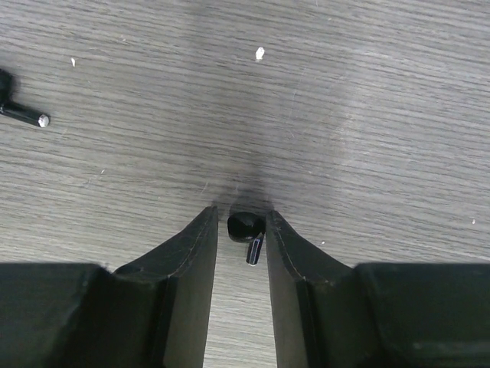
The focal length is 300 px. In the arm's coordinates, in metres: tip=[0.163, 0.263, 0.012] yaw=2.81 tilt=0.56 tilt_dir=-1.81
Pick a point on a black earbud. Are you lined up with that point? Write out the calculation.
Black earbud: pixel (11, 109)
Going straight down, the gripper lands at: (240, 219)
Error right in the image ~ -0.100 m
Error up in the image ~ 0.052 m
Image right, in the arm's axes = (cos(yaw), sin(yaw)) = (cos(2.81), sin(2.81)) = (-0.946, 0.326)
Image up, in the arm's axes = (-sin(yaw), cos(yaw)) = (-0.326, -0.946)
Move = error right * image right + error up * image up = -0.100 * (-0.946, 0.326) + 0.052 * (-0.326, -0.946) = (0.078, -0.082) m
Goal = tip + move = (0.163, 0.263) + (0.078, -0.082) = (0.241, 0.181) m
Distance to move = sqrt(0.078**2 + (-0.082)**2) = 0.113 m
Lined up (within 0.02 m)? 0.113 >= 0.02, so no
